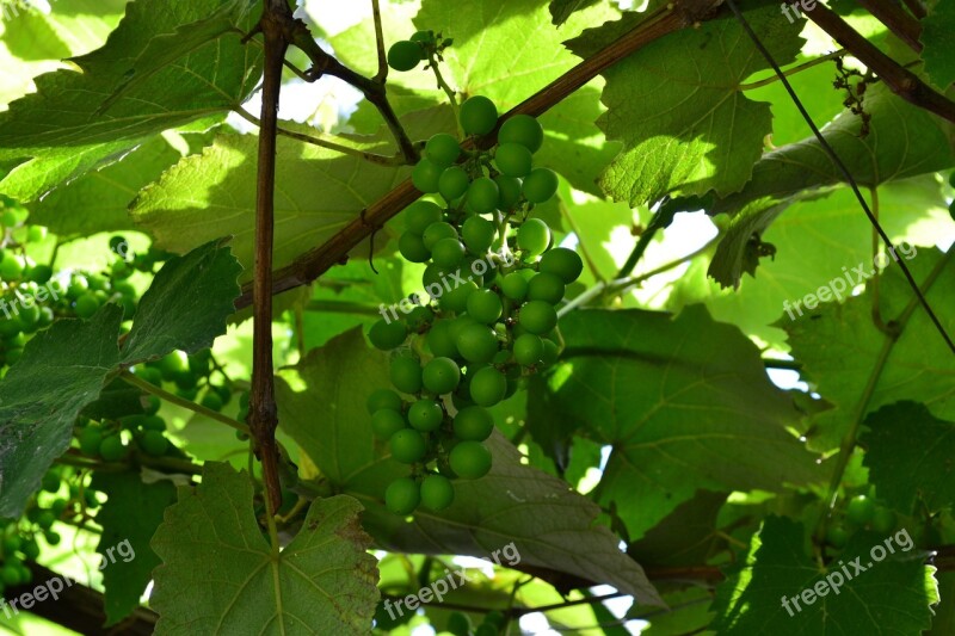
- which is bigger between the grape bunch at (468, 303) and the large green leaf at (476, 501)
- The large green leaf
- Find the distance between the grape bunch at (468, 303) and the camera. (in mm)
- 554 millimeters
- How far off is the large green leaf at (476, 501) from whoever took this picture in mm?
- 662 millimeters
